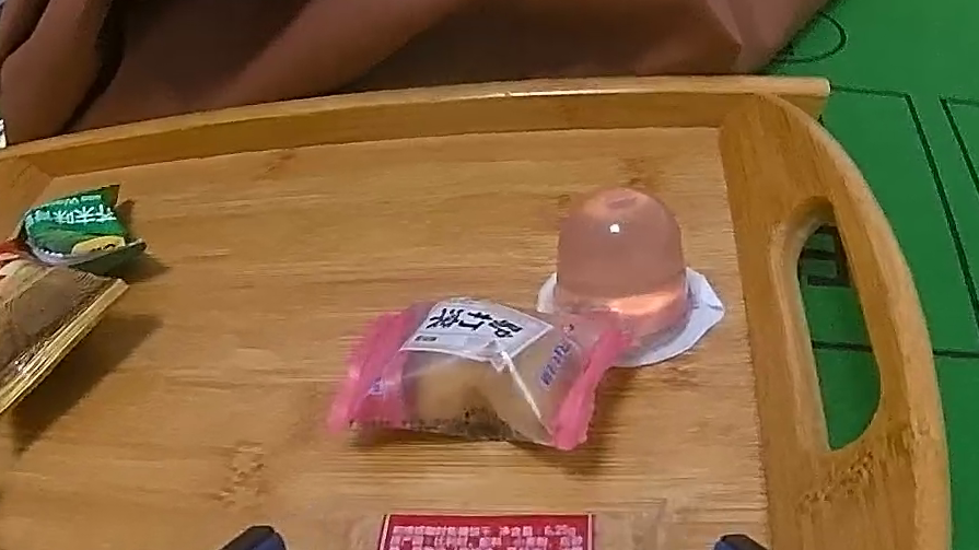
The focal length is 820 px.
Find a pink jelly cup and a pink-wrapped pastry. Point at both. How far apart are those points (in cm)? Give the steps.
Pink jelly cup: pixel (624, 265), depth ≈ 20.7 cm
Pink-wrapped pastry: pixel (481, 374), depth ≈ 18.9 cm
Difference across the image ≈ 4.5 cm
Depth difference = 20.7 - 18.9 = 1.8 cm
Distance = sqrt(difference across the image^2 + depth difference^2) = sqrt(4.5^2 + 1.8^2) = 4.8 cm
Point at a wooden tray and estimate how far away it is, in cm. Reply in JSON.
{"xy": [317, 128], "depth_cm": 30.9}
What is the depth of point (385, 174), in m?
0.292
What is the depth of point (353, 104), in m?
0.302
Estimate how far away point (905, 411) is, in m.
0.153
